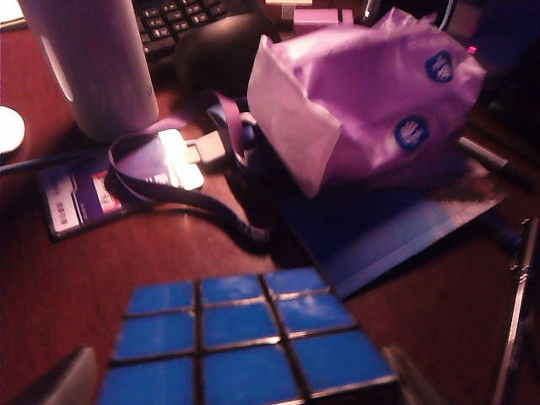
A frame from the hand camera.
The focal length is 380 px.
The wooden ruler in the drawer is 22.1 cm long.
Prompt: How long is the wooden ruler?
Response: The wooden ruler is 22.1 cm long.

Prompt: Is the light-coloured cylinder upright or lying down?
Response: The cylinder is standing upright.

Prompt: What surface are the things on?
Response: They are on a dark reddish-brown desk or tabletop.

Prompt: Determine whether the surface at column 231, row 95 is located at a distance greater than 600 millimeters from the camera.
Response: no

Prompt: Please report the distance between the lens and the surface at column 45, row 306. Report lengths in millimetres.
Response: 227

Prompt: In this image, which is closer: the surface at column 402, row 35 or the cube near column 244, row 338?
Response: cube near column 244, row 338

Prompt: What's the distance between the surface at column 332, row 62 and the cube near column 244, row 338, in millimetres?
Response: 184

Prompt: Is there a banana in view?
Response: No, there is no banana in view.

